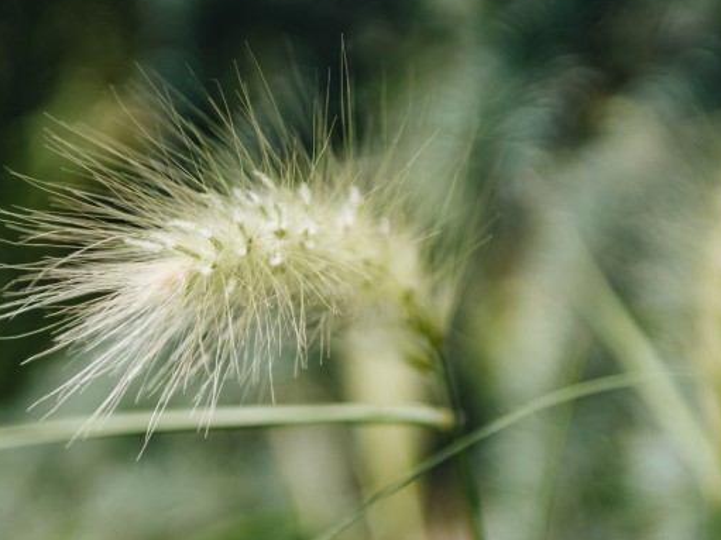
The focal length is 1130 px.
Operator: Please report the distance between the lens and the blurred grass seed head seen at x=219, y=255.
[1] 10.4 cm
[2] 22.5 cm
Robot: [2]
